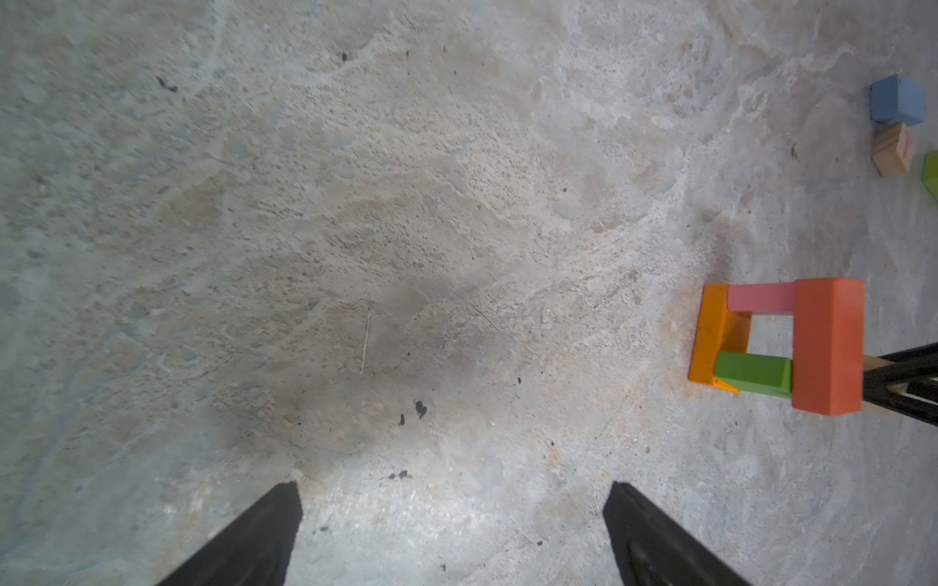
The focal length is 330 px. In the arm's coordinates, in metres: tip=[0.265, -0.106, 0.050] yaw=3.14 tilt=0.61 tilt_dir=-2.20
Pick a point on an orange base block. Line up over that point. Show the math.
Orange base block: pixel (711, 332)
Spot straight below the gripper: (407, 443)
Gap right in the picture ≈ 0.184 m
Gap up in the picture ≈ 0.040 m
Picture right, in the arm's axes = (cos(yaw), sin(yaw)) = (cos(3.14), sin(3.14)) = (-1.000, 0.002)
Picture up, in the arm's axes = (-sin(yaw), cos(yaw)) = (-0.002, -1.000)
Move = gap right × picture right + gap up × picture up = 0.184 × (-1.000, 0.002) + 0.040 × (-0.002, -1.000) = (-0.184, -0.040) m
Goal = tip + move = (0.265, -0.106) + (-0.184, -0.040) = (0.081, -0.146) m
Distance to move = √((-0.184)² + (-0.040)²) = 0.188 m
Lined up before the move (within 0.02 m)? 0.188 ≥ 0.02, so no
